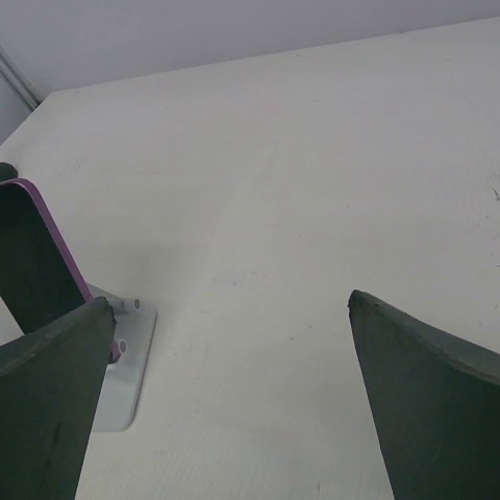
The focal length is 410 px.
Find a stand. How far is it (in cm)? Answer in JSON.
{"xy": [125, 365], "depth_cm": 34.7}
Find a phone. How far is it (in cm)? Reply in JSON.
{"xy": [16, 255], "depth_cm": 27.4}
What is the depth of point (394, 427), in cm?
11.0
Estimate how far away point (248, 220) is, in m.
0.406
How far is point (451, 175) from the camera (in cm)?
35.2
